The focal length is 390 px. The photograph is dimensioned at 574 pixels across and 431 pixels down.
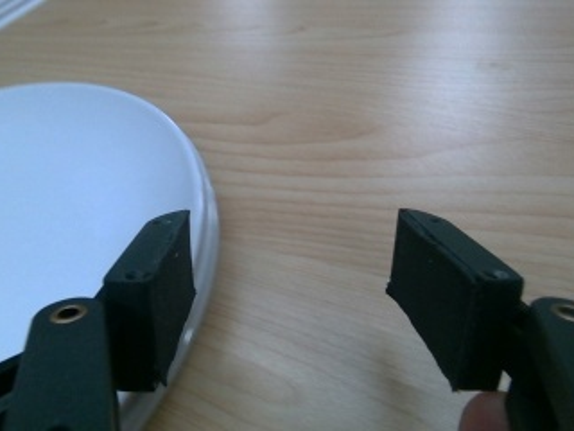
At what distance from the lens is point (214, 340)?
0.426 feet

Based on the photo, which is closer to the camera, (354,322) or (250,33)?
(354,322)

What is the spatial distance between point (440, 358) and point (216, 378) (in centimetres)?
7.0

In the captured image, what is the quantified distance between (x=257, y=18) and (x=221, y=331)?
9.11 inches

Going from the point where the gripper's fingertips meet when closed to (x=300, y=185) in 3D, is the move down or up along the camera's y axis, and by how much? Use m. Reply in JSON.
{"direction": "up", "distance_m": 0.022}

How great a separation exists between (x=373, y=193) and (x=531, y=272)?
0.062m

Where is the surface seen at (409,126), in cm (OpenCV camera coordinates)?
(5.8, -4.3, 19.1)

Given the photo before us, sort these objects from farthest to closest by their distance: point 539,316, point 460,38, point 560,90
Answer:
point 460,38 → point 560,90 → point 539,316

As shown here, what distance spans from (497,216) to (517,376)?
96mm

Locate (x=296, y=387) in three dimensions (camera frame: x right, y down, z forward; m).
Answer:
(0.003, 0.052, 0.119)

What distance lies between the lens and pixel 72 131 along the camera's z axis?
0.609 feet

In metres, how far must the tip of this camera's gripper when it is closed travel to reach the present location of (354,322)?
0.039

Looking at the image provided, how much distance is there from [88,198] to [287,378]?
0.395 feet

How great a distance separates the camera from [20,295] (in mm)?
145

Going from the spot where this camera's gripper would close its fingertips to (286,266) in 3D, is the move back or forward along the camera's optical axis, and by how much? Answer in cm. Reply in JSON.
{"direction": "forward", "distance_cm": 3.4}

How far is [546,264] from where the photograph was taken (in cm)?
14.1

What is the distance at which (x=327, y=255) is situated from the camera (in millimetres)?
149

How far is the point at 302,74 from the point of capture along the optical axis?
22.7cm

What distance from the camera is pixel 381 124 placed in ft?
0.636

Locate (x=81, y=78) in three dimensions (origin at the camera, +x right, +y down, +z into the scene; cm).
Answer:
(-13.7, -9.2, 25.0)

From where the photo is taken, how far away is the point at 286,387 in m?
0.119

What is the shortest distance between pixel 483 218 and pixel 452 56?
11.6cm

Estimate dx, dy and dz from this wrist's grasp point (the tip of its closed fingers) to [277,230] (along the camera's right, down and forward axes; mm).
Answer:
(-5, -2, 45)

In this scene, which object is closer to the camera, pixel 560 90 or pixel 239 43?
pixel 560 90

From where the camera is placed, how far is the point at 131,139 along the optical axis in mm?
178

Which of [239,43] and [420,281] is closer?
[420,281]

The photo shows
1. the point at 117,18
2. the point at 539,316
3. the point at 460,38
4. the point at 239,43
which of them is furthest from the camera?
the point at 117,18
